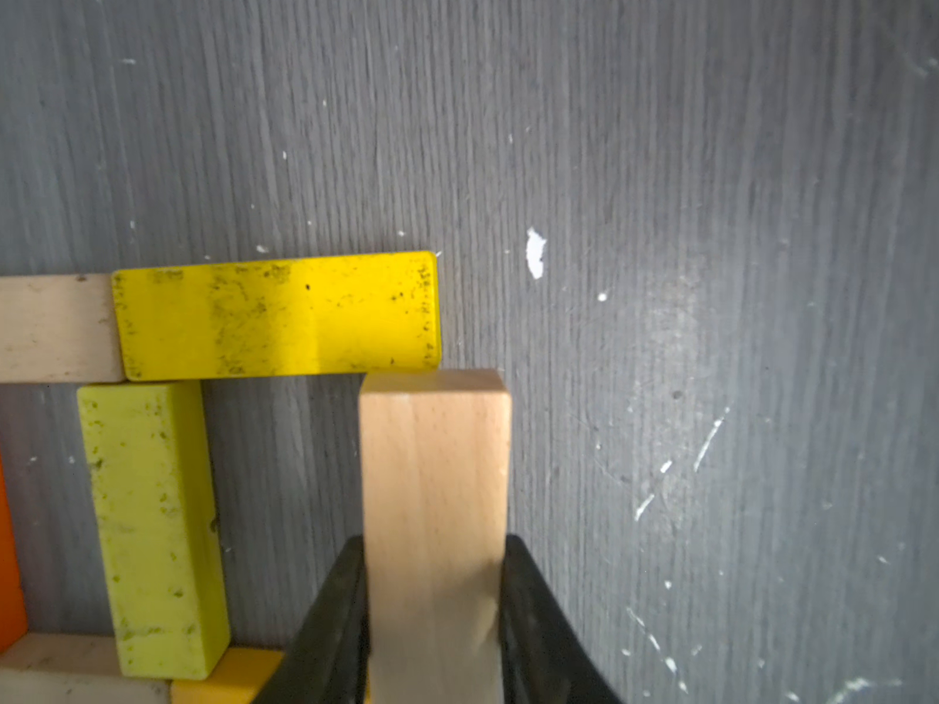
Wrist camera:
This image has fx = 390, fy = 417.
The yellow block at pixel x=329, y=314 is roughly 2.9 centimetres across.
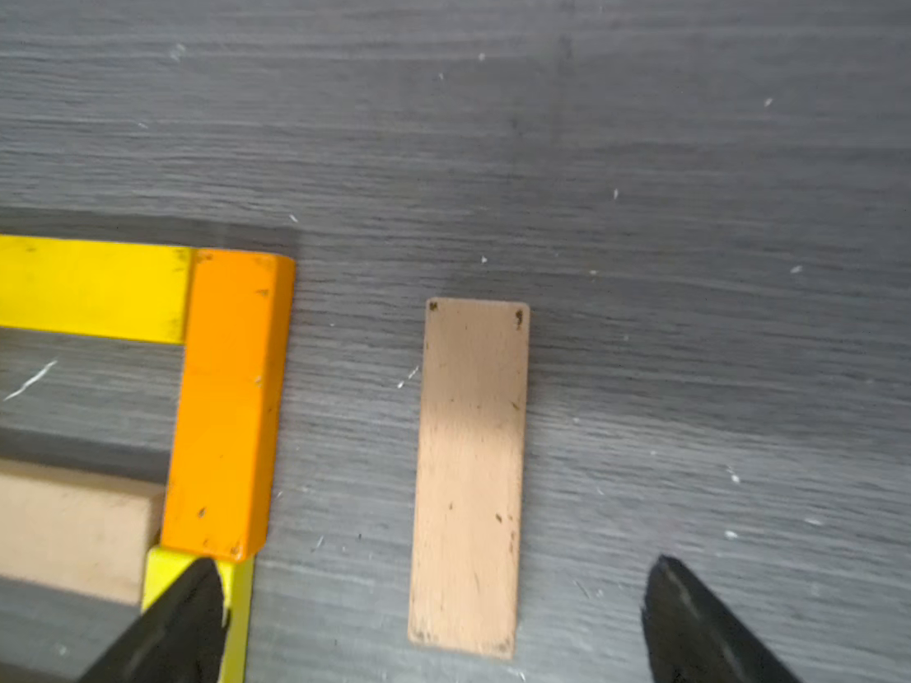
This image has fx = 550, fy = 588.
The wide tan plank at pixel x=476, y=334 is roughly 2.9 centimetres across.
